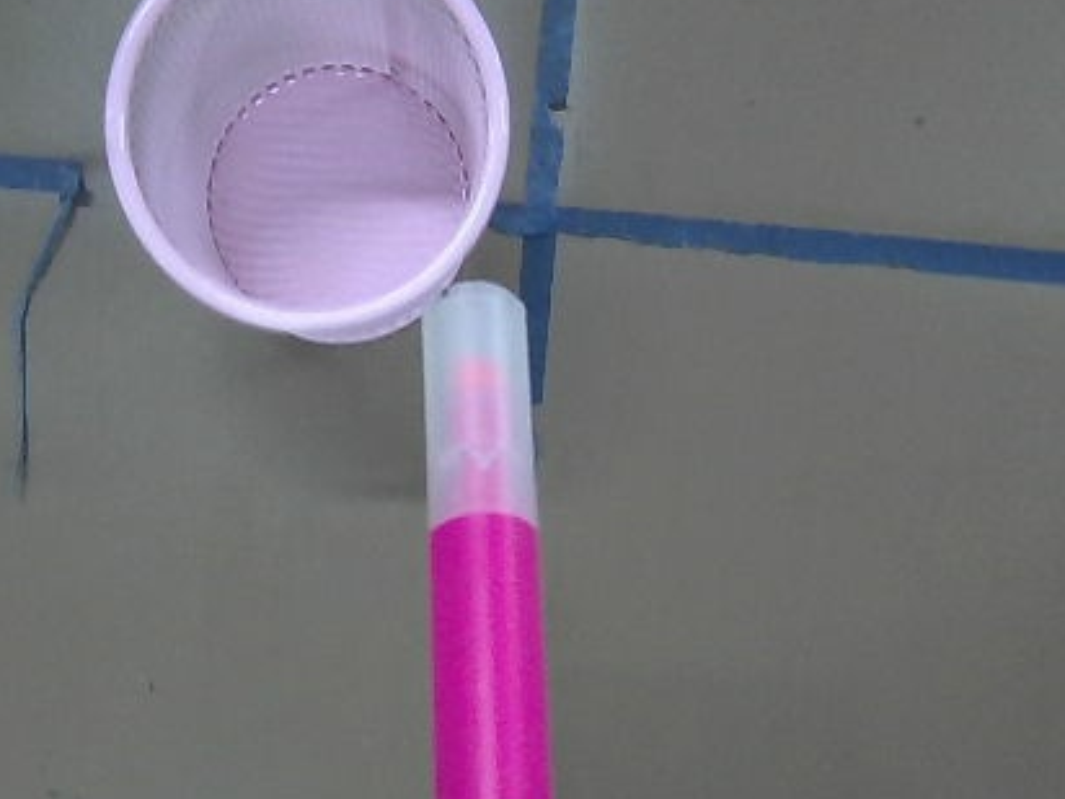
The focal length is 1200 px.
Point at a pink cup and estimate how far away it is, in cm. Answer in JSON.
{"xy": [308, 84], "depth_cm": 35.8}
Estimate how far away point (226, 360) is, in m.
0.370
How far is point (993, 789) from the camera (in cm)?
37.7
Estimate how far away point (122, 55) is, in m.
0.264
